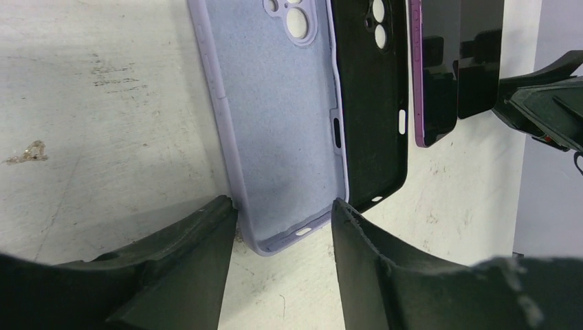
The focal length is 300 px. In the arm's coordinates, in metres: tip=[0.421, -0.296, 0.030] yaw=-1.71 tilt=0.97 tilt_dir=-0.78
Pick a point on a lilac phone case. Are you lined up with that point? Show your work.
Lilac phone case: at (272, 71)
Where the gripper would land if lowered vertically: (257, 195)
Offset right in the picture ≈ 0.008 m
Offset up in the picture ≈ 0.066 m
Picture right, in the arm's axes = (cos(yaw), sin(yaw)) = (cos(-1.71), sin(-1.71)) = (-0.139, -0.990)
Picture up, in the arm's axes = (-sin(yaw), cos(yaw)) = (0.990, -0.139)
Move = offset right × picture right + offset up × picture up = 0.008 × (-0.139, -0.990) + 0.066 × (0.990, -0.139) = (0.064, -0.017) m
New position = tip + move = (0.421, -0.296) + (0.064, -0.017) = (0.485, -0.313) m
Distance to move = √(0.064² + (-0.017)²) = 0.066 m
Lined up (within 0.02 m)? 0.066 ≥ 0.02, so no
